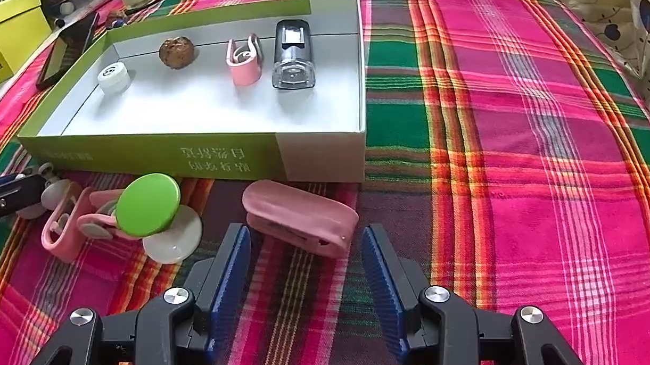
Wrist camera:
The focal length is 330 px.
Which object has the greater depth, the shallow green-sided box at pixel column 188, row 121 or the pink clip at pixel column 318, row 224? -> shallow green-sided box
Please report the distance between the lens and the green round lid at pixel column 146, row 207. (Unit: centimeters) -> 13.0
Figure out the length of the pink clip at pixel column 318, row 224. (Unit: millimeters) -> 47
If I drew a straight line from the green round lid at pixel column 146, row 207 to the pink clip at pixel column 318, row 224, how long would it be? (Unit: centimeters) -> 7.4
